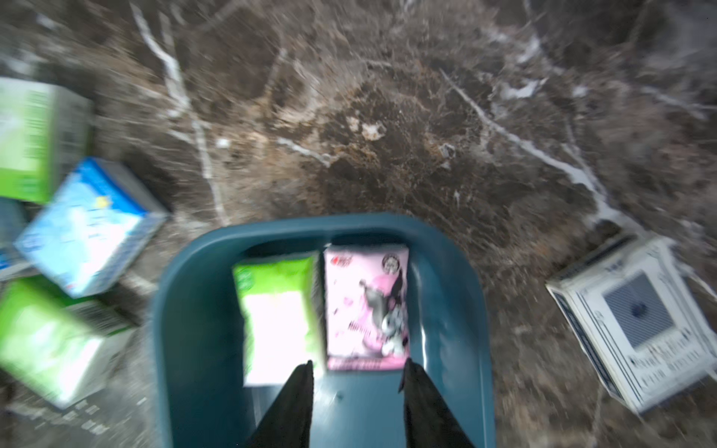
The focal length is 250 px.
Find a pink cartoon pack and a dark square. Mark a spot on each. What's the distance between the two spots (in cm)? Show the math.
Pink cartoon pack: pixel (366, 306), depth ~ 15.1 cm
Dark square: pixel (637, 321), depth ~ 15.9 cm
Gap in the image plane ~ 17.3 cm
Depth gap = 15.9 - 15.1 = 0.8 cm
Distance = sqrt(gap in the image plane**2 + depth gap**2) = sqrt(17.3**2 + 0.8**2) = 17.3 cm
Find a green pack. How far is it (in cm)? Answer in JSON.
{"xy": [278, 314], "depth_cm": 15.1}
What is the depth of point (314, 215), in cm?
18.4
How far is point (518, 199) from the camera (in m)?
0.178
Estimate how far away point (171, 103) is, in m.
0.186
